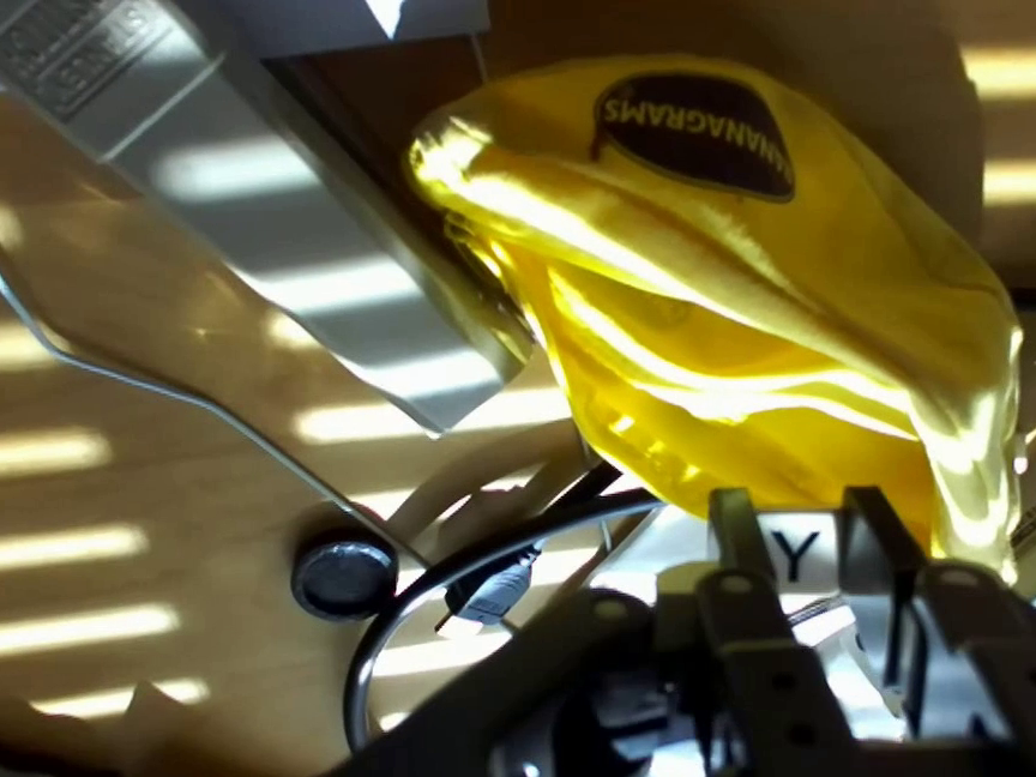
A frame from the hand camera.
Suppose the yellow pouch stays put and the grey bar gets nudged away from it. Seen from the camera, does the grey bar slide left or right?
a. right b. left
b.

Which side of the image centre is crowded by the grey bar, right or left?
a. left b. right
a.

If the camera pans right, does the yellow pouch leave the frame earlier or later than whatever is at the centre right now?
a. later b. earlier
a.

